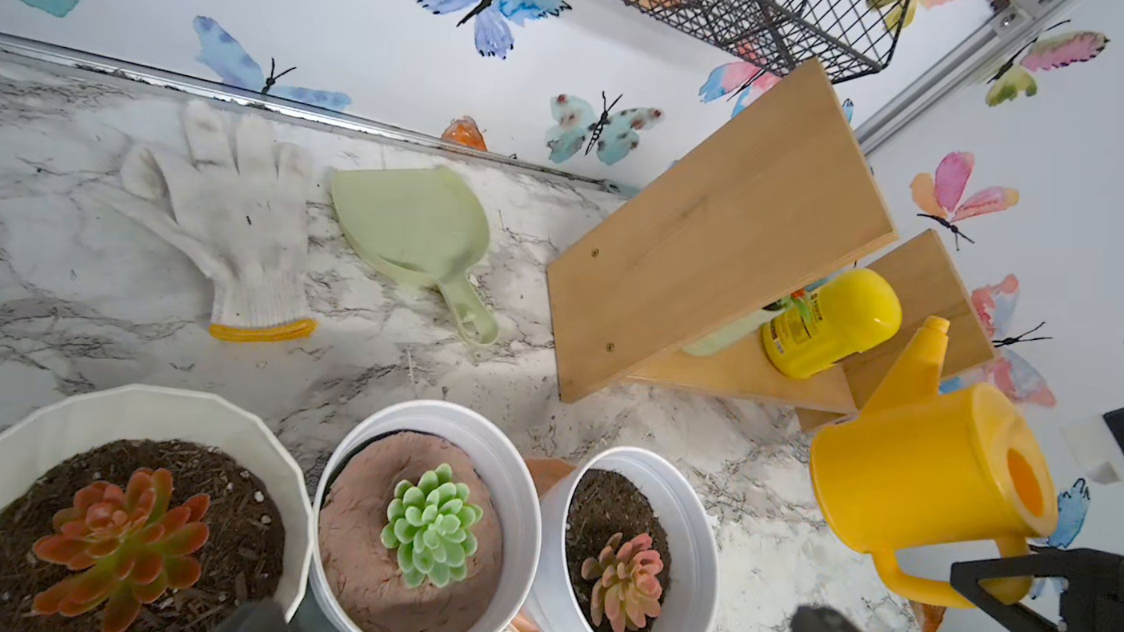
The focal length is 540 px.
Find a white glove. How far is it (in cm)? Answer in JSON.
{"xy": [222, 203], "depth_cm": 42.3}
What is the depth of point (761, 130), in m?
0.41
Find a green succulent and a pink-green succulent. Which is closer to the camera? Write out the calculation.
Green succulent: pixel (430, 513), depth ≈ 29.6 cm
Pink-green succulent: pixel (627, 590), depth ≈ 35.6 cm
Comparison: 29.6 < 35.6
Closer to the camera: green succulent
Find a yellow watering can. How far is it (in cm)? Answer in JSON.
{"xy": [926, 473], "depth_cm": 32.9}
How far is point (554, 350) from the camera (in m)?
0.55
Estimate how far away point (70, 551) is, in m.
0.23
